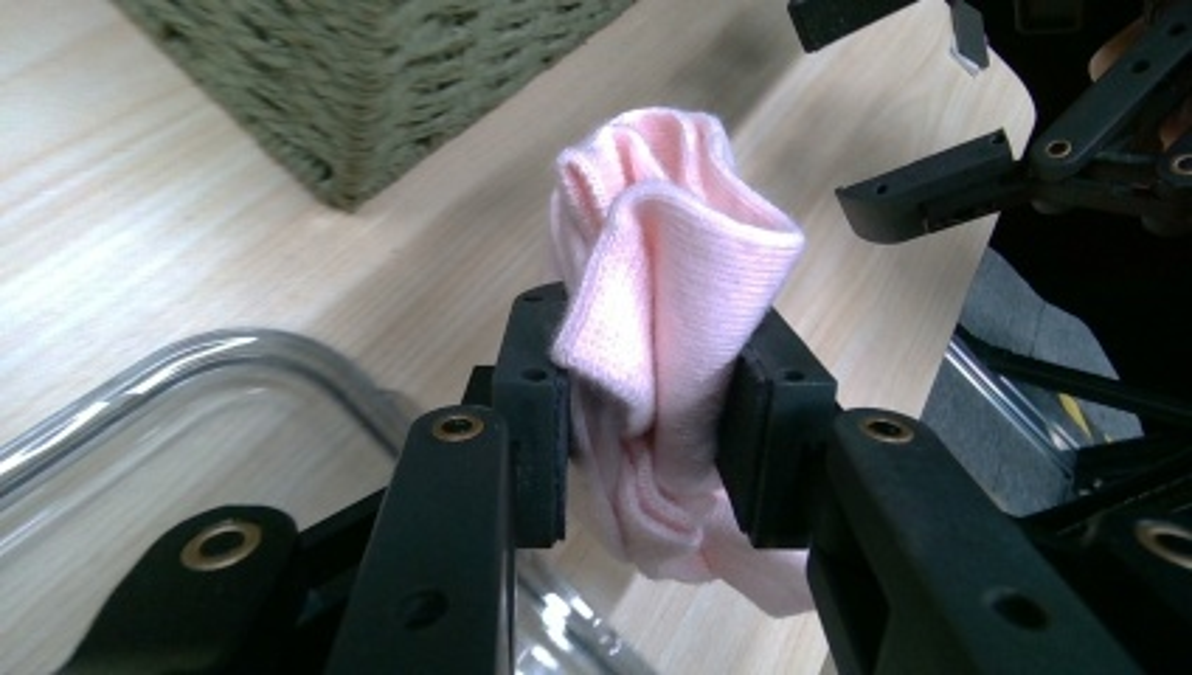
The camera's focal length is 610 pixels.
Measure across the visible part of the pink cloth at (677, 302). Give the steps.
Actual span ≈ 7.6 cm
Opposite edges: (673, 110), (684, 579)
Apparent span = √((684 - 673)² + (579 - 110)²) = 469 px
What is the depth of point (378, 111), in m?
0.13
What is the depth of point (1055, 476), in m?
1.16
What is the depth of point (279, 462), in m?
0.13
